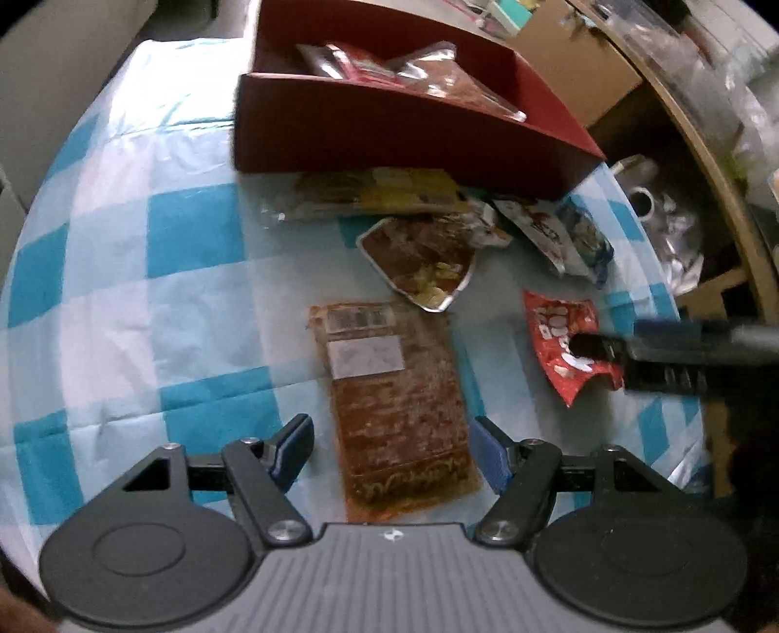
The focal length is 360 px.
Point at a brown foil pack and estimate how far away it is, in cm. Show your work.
Position in the image: (424, 263)
Endpoints: (385, 218), (464, 287)
Apparent size = √((464 - 385)² + (287 - 218)²) = 105 px
Physical size ≈ 6.0 cm
Depth = focal length · physical size / apparent size = 360 · 6.0 / 105 = 20.6 cm
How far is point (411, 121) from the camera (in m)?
0.179
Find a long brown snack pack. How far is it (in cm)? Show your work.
Position in the image: (394, 394)
Endpoints: (374, 302), (416, 509)
Apparent size = √((416 - 374)² + (509 - 302)²) = 211 px
Physical size ≈ 10.5 cm
Depth = focal length · physical size / apparent size = 360 · 10.5 / 211 = 17.9 cm
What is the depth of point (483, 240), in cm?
21.2
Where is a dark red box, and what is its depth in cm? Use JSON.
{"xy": [389, 137], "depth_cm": 18.8}
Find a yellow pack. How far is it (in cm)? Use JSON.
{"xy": [385, 193], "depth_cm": 20.0}
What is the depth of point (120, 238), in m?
0.149
